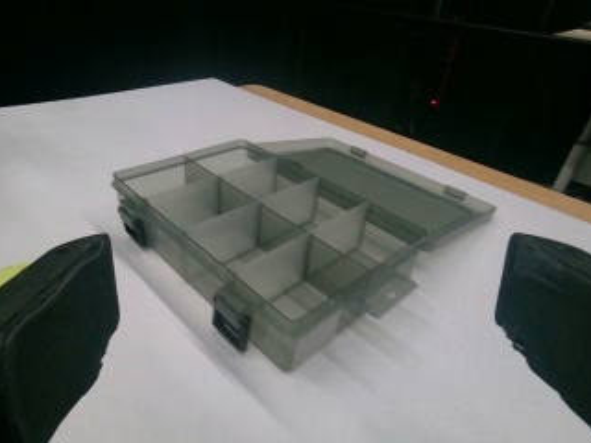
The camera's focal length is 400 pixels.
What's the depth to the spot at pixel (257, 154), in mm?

369

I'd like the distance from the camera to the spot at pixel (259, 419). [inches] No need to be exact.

7

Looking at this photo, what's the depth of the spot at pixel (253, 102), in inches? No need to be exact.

24

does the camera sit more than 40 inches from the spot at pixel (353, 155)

no

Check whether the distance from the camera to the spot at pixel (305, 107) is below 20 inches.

no

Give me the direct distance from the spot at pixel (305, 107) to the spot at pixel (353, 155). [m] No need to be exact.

0.25

